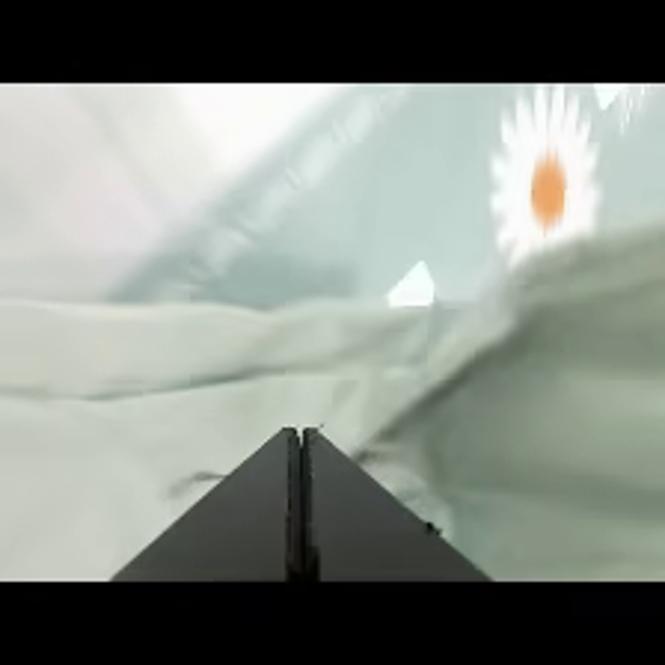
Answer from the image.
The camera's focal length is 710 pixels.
From this vantage point, how far off is the surface at (81, 372)?
Answer:
I'd estimate 29 cm.
From this vantage point, how far off is the surface at (25, 491)?
Answer:
I'd estimate 28 cm.
From this vantage point, how far off is the surface at (440, 203)?
Answer:
I'd estimate 40 cm.
